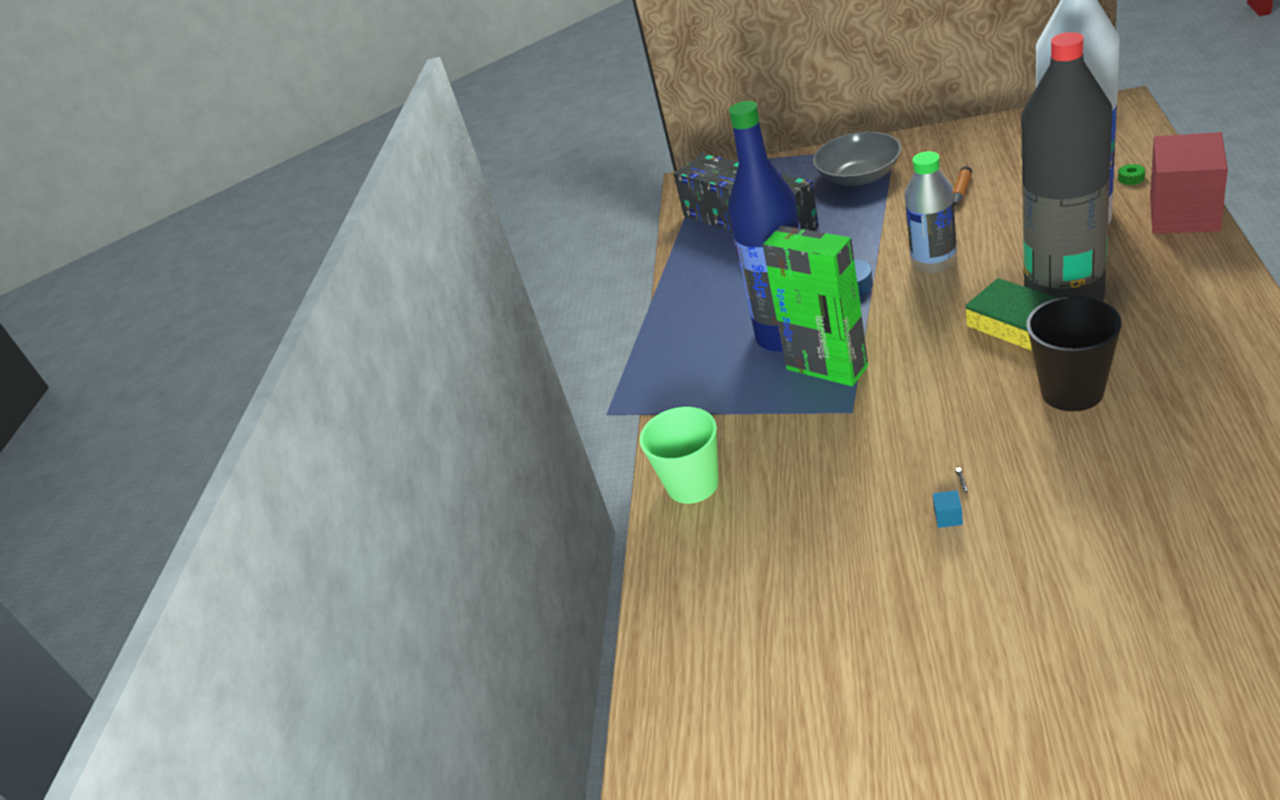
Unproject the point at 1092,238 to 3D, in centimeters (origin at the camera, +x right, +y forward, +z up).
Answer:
(48.7, 116.9, 17.4)

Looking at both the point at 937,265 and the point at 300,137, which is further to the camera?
the point at 300,137

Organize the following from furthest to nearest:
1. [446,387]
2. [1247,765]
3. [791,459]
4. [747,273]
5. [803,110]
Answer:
[803,110] > [446,387] > [747,273] > [791,459] > [1247,765]

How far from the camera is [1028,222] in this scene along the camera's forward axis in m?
1.189

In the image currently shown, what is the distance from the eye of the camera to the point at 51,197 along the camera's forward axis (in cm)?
387.3

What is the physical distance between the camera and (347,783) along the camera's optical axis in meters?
1.076

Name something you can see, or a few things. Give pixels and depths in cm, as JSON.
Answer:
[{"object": "sponge", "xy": [1005, 311], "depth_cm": 121.6}, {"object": "cup", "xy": [1073, 368], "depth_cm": 107.1}]

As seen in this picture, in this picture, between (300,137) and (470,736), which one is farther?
(300,137)

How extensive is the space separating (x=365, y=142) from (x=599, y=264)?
1563mm

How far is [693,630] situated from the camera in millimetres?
1022

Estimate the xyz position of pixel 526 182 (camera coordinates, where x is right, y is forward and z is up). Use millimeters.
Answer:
(-378, 3617, 725)

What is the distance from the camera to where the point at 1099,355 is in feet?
3.475

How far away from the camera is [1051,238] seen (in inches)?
46.20

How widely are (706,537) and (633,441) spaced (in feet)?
4.567

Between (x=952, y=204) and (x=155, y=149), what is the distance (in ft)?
11.499

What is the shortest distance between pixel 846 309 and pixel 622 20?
3.696 m

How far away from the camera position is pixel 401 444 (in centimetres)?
130.8

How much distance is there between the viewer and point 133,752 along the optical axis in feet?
2.582
